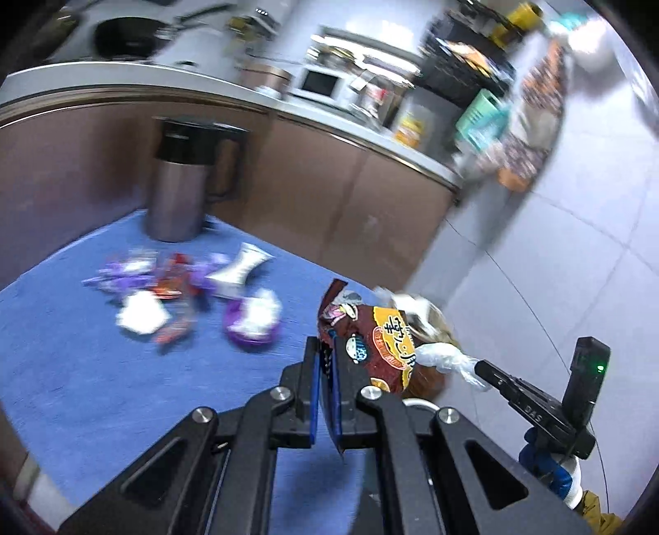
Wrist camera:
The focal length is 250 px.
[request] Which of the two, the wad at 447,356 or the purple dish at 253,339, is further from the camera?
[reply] purple dish
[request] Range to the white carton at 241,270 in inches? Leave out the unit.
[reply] 15.1
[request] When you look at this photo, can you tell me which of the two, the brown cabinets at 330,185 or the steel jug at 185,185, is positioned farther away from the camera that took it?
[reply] brown cabinets
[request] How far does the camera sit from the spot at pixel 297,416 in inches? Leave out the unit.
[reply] 2.8
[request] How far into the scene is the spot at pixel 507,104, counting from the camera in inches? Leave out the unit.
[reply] 23.7
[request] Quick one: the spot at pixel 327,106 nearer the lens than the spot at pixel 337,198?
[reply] Nope
